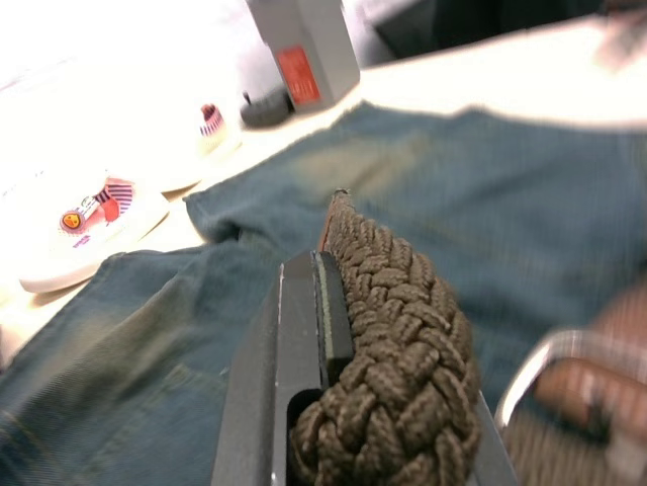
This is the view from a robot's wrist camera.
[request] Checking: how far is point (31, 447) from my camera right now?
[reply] about 27.0 cm
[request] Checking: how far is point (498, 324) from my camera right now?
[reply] about 20.5 cm
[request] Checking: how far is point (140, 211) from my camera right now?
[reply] about 54.3 cm
